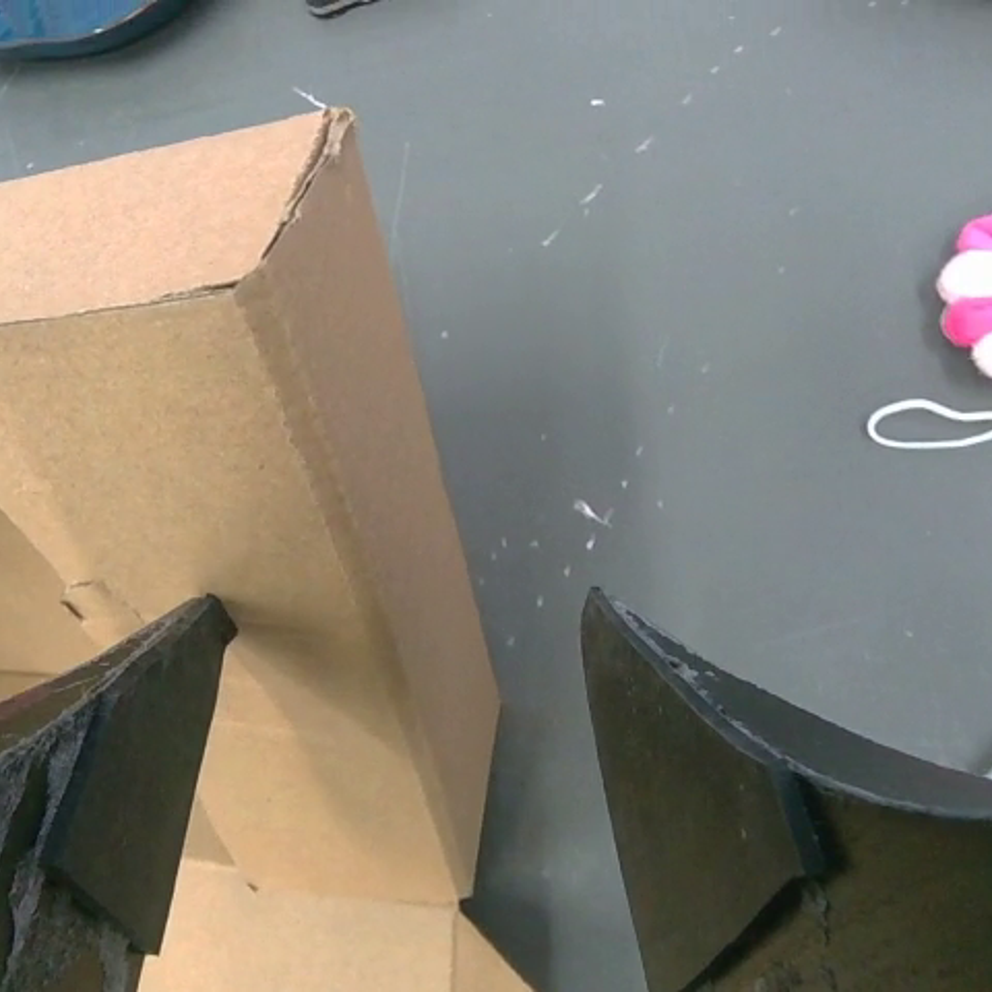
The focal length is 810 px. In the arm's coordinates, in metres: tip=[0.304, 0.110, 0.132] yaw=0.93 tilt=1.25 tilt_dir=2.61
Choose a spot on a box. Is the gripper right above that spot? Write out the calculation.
Box: pixel (83, 397)
Where the gripper would land: (401, 613)
Gap right in the picture ≈ -0.032 m
Gap up in the picture ≈ 0.023 m
Picture right, in the arm's axes = (cos(yaw), sin(yaw)) = (cos(0.93), sin(0.93)) = (0.598, 0.802)
Picture up, in the arm's axes = (-sin(yaw), cos(yaw)) = (-0.802, 0.598)
Move = gap right · picture right + gap up · picture up = -0.032 · (0.598, 0.802) + 0.023 · (-0.802, 0.598) = (-0.038, -0.012) m
Goal = tip + move = (0.304, 0.110) + (-0.038, -0.012) = (0.266, 0.098) m
Length of the move = √((-0.038)² + (-0.012)²) = 0.040 m
Lined up (within 0.02 m)? 0.040 ≥ 0.02, so no
